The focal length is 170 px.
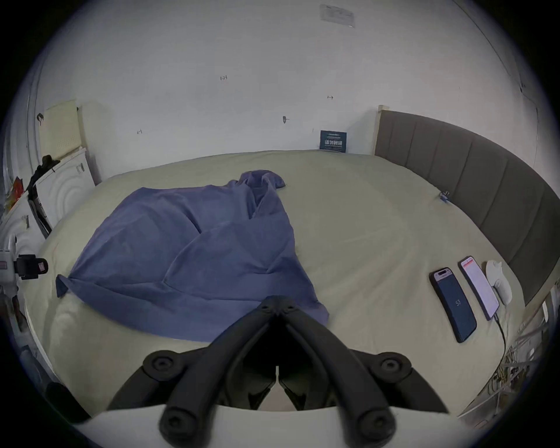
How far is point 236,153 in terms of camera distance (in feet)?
2.839

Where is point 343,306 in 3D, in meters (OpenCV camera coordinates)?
(0.086, 0.112, 0.197)

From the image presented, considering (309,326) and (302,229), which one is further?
(302,229)

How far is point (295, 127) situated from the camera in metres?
0.870

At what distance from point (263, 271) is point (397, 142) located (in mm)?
901

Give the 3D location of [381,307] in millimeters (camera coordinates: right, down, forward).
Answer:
(145, 119, 188)

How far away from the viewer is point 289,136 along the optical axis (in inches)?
35.50

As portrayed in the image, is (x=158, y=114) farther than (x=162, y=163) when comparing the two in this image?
No

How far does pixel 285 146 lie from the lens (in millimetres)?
934

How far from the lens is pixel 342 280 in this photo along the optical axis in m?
0.229

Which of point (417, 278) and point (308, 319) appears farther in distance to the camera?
point (417, 278)

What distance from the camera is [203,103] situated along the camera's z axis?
2.362ft

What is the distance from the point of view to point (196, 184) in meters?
0.509

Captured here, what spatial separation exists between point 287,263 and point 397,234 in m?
0.256

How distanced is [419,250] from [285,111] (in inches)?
36.48

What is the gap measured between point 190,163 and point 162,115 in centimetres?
42.2

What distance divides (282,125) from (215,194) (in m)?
0.713

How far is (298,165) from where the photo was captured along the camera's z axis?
63.7 centimetres

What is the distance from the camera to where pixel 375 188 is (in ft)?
1.512

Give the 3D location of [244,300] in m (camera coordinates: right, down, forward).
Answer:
(-0.045, 0.095, 0.189)

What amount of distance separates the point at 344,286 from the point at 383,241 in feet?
0.451

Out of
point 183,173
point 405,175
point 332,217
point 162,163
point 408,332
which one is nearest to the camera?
point 408,332

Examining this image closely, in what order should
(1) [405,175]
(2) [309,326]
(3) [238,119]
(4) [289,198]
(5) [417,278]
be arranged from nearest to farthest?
(2) [309,326]
(5) [417,278]
(4) [289,198]
(1) [405,175]
(3) [238,119]
